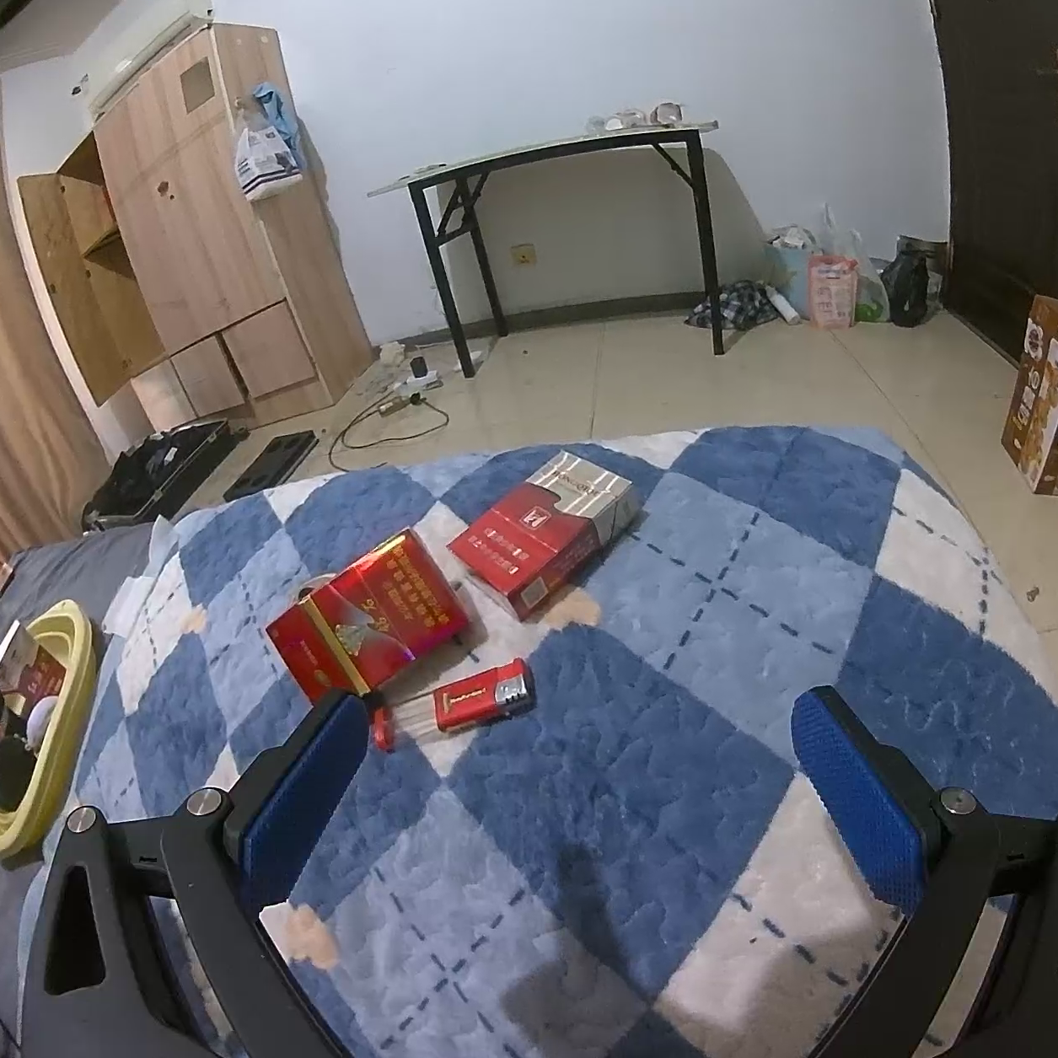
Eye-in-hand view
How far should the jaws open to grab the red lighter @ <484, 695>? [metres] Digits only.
0.022
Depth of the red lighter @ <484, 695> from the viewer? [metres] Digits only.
0.214
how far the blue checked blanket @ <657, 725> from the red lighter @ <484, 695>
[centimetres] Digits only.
7.4
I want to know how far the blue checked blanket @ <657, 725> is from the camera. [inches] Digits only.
7.7
